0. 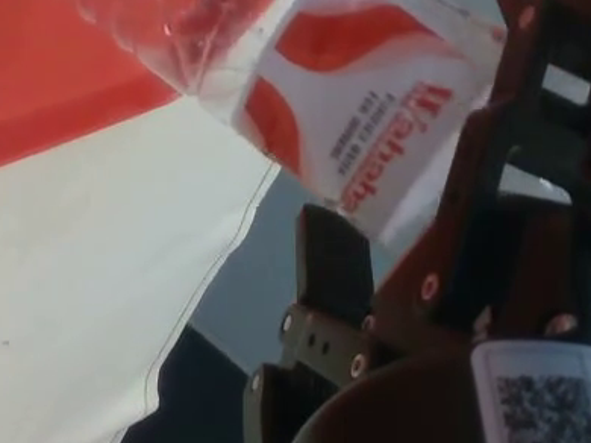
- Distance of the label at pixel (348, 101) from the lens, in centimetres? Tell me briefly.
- I'd say 20.7 cm.
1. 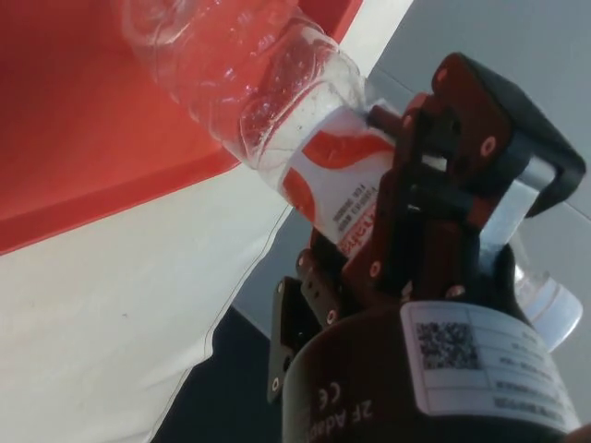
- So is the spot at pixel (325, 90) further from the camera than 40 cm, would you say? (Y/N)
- N
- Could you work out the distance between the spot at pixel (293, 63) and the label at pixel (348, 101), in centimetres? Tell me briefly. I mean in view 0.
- Just about 1.6 cm.
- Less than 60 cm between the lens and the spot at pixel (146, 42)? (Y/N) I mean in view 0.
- Y
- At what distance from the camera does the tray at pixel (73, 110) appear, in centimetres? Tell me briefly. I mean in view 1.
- Close to 26.7 cm.
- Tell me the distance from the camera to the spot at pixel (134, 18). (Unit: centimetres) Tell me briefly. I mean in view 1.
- Depth: 24.4 cm.
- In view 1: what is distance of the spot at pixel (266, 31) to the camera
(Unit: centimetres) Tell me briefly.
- About 22.5 cm from the camera.
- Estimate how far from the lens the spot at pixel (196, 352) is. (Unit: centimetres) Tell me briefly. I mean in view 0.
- Its depth is about 103.4 cm.
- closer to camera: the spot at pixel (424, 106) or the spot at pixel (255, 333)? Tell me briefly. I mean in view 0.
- the spot at pixel (424, 106)
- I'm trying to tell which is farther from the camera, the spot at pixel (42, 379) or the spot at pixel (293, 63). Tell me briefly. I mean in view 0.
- The spot at pixel (42, 379).
